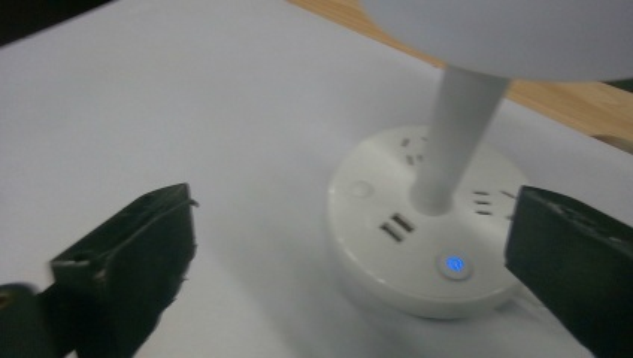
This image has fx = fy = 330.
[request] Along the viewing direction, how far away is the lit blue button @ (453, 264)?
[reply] About 6.2 inches
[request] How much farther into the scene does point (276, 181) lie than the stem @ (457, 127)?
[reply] About 4.2 inches
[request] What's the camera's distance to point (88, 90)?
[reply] About 12.4 inches
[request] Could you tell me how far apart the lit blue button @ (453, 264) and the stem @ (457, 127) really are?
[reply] About 2.8 inches
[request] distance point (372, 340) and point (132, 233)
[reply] About 5.7 inches
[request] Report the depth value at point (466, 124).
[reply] About 4.9 inches
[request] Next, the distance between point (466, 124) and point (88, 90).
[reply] About 13.5 inches
